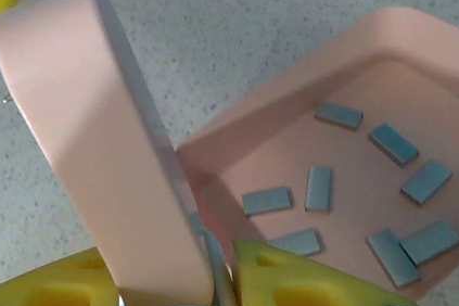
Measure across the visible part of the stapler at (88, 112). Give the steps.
True size ≈ 5.1 cm
Edge pixels: (41, 1), (171, 305)
Apparent size = √((171 − 41)² + (305 − 1)²) = 331 px
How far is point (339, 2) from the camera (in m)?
0.338
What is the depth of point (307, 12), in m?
0.341
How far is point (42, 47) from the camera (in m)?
0.057
